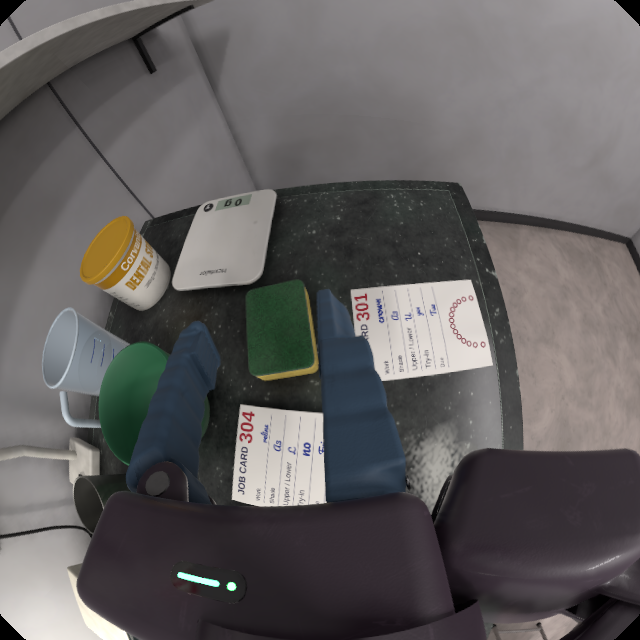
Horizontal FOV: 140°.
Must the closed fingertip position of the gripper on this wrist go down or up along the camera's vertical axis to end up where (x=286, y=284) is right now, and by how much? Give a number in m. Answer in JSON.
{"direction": "up", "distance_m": 0.032}

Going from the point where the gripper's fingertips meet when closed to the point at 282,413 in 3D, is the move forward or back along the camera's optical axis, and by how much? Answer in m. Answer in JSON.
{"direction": "forward", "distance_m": 0.051}

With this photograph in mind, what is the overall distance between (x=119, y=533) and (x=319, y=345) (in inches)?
4.33

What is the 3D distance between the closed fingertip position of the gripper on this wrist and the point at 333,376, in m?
0.100

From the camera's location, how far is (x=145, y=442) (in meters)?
0.082

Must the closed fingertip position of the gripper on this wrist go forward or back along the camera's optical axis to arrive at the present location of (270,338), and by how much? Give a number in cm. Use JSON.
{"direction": "forward", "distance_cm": 5.8}

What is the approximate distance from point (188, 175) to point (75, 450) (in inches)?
28.27

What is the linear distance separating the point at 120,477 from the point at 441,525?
335 mm

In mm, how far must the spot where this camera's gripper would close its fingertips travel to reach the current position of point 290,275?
135

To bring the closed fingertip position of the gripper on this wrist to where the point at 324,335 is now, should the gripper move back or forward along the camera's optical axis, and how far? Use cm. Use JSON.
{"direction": "back", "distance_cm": 6.6}

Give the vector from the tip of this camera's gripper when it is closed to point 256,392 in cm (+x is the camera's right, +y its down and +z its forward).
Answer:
(-6.8, 8.2, 7.2)

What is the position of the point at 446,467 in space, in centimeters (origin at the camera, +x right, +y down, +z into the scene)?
(12.3, 14.3, 20.6)

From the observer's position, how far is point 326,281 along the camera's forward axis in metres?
0.303

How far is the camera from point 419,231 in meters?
0.312

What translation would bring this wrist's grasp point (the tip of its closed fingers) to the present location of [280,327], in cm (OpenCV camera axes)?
(-3.9, 1.2, 6.0)

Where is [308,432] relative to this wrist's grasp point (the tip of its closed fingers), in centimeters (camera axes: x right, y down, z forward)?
(-1.1, 11.2, 4.0)

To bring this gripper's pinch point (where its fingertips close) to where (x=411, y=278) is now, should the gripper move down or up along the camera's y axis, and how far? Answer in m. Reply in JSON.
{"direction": "up", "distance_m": 0.043}

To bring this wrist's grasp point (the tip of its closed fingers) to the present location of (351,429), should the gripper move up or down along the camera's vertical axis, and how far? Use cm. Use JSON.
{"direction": "down", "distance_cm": 3.7}

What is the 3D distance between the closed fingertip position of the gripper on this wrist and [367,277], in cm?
12.5

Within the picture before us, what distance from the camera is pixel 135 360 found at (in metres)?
0.230
